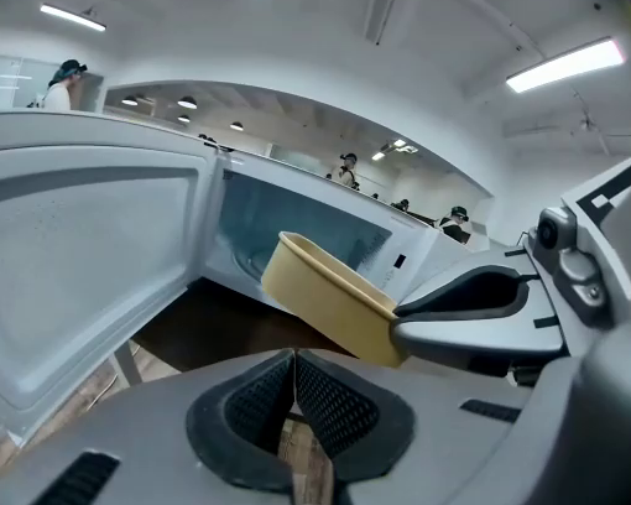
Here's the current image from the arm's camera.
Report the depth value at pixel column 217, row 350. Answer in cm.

The depth is 22.4 centimetres.

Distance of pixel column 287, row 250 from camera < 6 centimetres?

no

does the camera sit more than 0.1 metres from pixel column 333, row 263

yes

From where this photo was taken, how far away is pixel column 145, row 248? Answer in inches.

It's about 6.6 inches away.

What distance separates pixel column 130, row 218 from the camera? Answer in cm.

I'd estimate 13.3 centimetres.

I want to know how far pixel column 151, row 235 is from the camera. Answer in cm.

17.2 centimetres from the camera.

